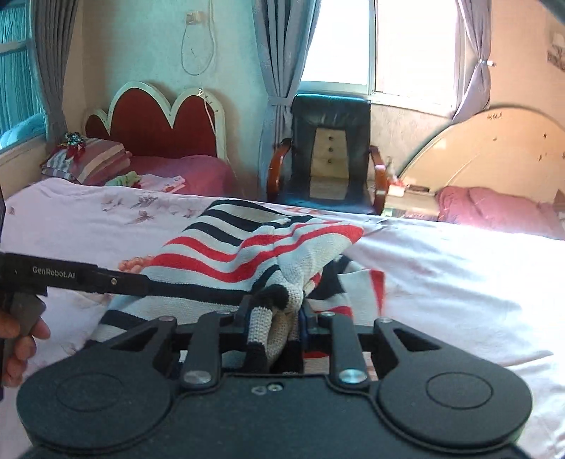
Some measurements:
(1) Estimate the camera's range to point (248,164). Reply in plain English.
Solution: About 1.67 m from the camera.
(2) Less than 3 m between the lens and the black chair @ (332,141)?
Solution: Yep
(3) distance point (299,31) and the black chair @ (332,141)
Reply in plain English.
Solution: roughly 0.66 m
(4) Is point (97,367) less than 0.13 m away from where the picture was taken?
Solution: Yep
